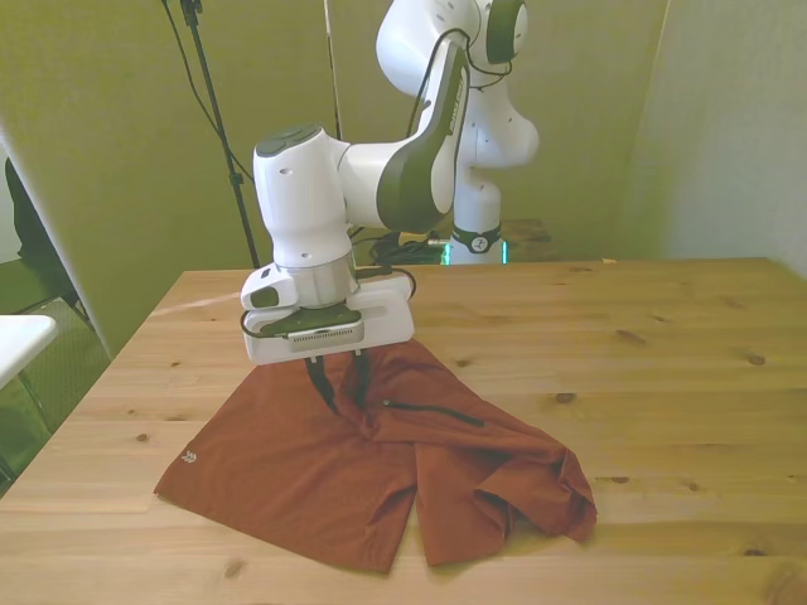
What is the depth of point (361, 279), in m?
0.574
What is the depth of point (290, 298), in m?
0.537
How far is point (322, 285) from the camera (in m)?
0.529
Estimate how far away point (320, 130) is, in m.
0.498
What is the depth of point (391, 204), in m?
0.517
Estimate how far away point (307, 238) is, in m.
0.507
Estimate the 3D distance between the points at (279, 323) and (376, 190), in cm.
19.1
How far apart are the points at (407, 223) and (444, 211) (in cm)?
4.5
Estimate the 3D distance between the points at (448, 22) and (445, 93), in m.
0.143
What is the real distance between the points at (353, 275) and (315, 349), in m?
0.107
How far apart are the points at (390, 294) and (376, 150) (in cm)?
16.0
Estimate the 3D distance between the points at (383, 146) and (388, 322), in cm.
19.9
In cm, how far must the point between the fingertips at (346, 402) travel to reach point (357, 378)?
5.0
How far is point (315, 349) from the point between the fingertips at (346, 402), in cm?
10.2
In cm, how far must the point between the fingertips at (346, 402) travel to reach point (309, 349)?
10.6
